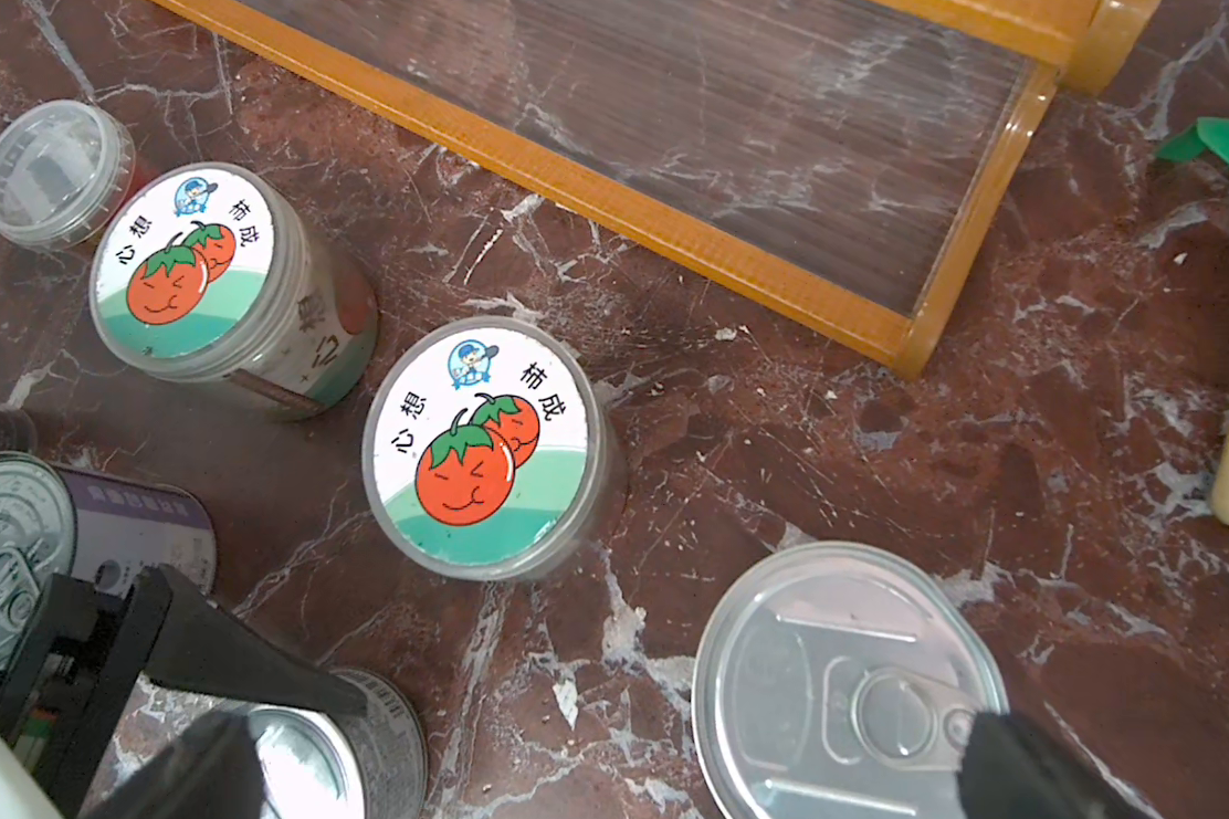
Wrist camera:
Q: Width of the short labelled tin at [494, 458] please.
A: 8.2 cm.
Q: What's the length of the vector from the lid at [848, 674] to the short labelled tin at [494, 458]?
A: 12.4 cm.
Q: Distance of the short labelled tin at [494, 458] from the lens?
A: 25.1 cm.
